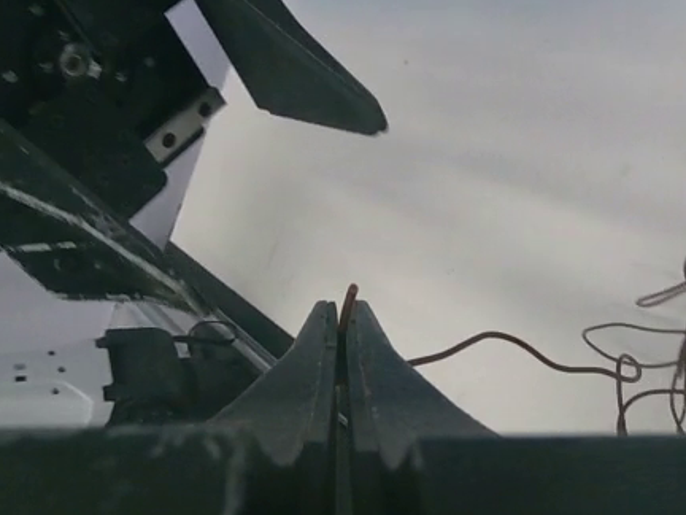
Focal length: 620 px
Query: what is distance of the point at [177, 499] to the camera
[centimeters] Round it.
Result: Its depth is about 3cm.
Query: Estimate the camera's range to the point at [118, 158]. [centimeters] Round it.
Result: Depth: 22cm.
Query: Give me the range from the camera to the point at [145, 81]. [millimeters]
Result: That's 231mm.
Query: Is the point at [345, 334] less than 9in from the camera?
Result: yes
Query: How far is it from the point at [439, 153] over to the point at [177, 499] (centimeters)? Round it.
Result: Around 49cm, point to point.
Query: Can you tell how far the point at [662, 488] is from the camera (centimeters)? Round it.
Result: 3cm.
